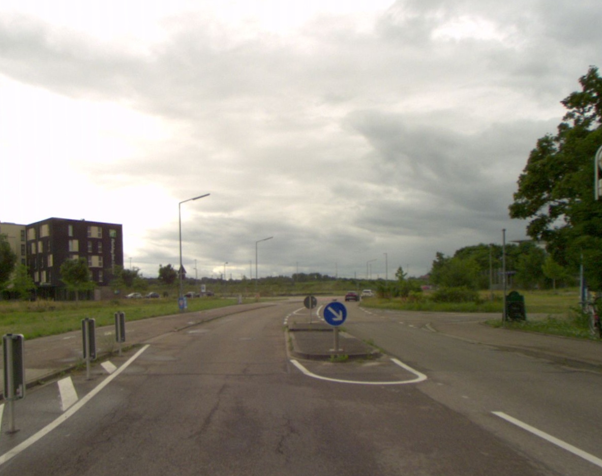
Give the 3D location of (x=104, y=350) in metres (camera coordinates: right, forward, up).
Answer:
(-5.08, 10.90, -2.85)

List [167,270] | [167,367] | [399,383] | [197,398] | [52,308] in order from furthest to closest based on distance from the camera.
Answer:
[167,270], [52,308], [167,367], [399,383], [197,398]

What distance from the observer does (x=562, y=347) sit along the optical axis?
43.8 feet

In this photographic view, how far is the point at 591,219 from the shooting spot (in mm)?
15124

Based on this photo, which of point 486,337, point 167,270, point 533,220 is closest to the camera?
point 486,337

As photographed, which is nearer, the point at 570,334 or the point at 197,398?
the point at 197,398

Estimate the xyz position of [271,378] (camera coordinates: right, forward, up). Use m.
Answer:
(-0.65, 8.85, -2.78)

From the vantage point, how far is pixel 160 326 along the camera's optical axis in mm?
20921

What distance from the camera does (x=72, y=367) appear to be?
930cm

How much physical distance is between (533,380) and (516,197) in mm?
16968

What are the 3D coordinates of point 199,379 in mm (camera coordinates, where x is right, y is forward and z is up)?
(-2035, 8559, -2769)

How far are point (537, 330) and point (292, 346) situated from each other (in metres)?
8.78

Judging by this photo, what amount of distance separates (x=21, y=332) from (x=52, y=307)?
2577 centimetres

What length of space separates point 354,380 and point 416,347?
5799 millimetres

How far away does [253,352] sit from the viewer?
497 inches

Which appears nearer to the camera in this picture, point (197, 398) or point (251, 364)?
point (197, 398)

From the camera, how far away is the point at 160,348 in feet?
44.2

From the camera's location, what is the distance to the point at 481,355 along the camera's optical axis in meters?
12.8

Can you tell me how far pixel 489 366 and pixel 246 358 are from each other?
556cm

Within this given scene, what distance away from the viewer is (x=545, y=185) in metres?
21.8

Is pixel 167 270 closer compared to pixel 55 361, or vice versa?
pixel 55 361

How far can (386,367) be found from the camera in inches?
396

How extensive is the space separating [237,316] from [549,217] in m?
19.3
